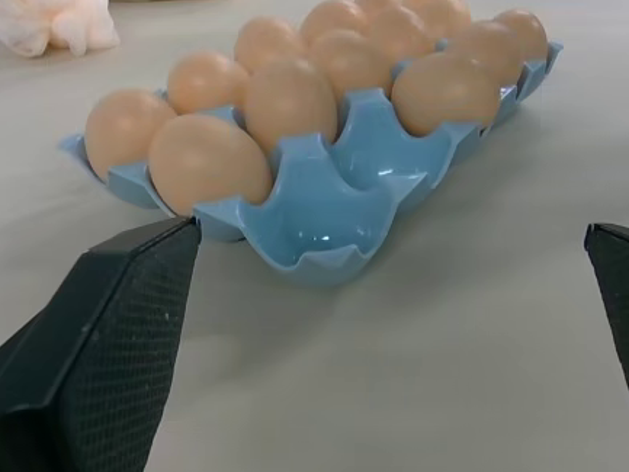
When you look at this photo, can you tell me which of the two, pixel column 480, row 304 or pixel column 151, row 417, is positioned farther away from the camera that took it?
Of the two, pixel column 480, row 304 and pixel column 151, row 417, the farther is pixel column 480, row 304.
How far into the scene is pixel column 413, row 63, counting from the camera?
In camera coordinates, pixel column 413, row 63 has a depth of 0.248 m.
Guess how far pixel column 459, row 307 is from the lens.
Along the camera's viewing axis, pixel column 459, row 307 is 0.191 m out.
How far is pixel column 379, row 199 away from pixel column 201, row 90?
Pixel column 379, row 199 and pixel column 201, row 90 sit about 0.096 m from each other.
